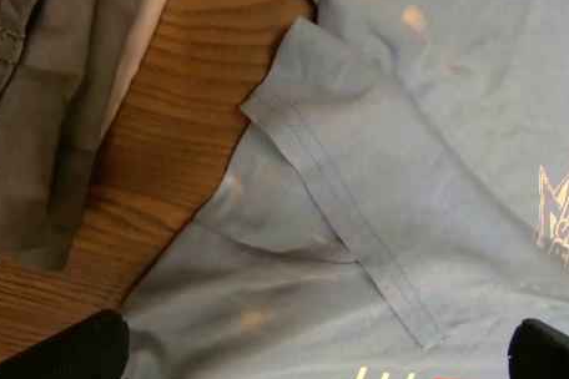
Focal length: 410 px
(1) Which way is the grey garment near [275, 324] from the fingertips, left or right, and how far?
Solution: My estimate is 2.4 centimetres to the left.
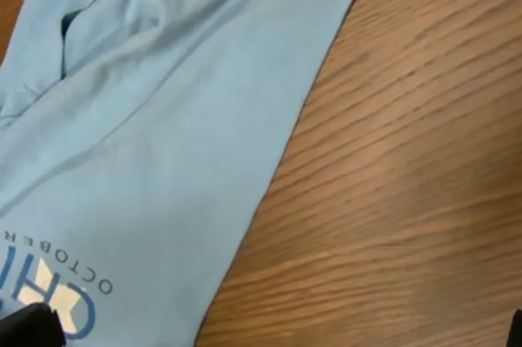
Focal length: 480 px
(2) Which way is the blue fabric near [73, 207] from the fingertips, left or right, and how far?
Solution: My estimate is 19.5 centimetres to the left.
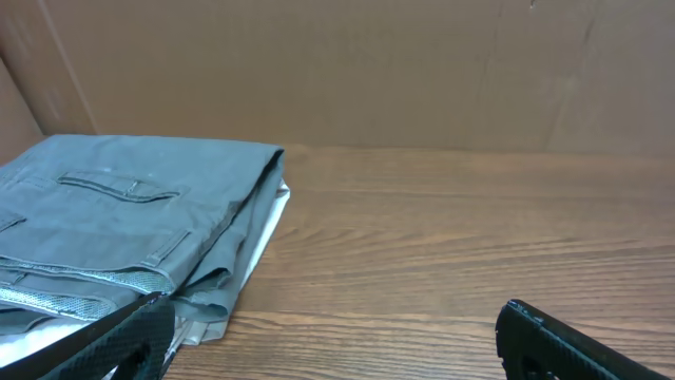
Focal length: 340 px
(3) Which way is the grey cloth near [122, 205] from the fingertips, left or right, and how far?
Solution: My estimate is 20.2 centimetres to the left.
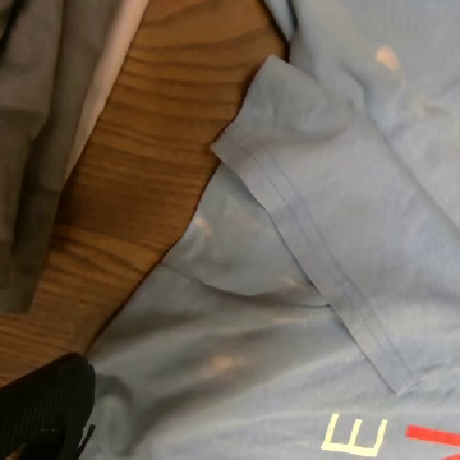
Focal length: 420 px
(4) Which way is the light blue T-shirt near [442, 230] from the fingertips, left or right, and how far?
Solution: My estimate is 7.9 centimetres to the right.
